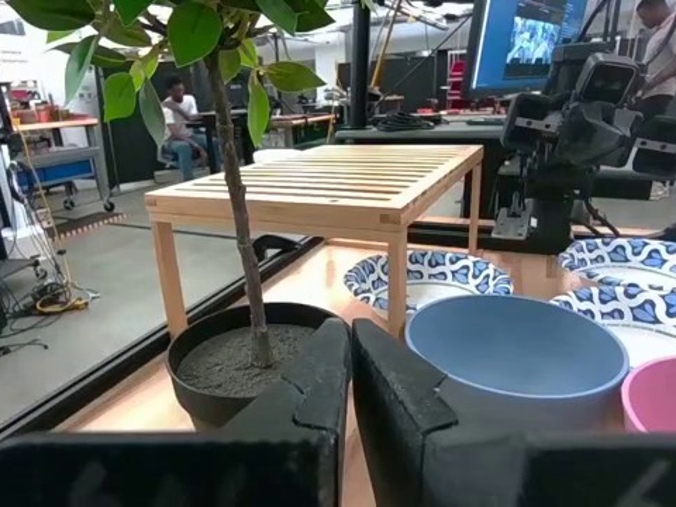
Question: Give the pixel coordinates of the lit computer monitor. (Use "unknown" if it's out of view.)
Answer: <526, 40>

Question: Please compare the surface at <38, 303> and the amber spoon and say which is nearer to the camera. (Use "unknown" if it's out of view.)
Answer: unknown

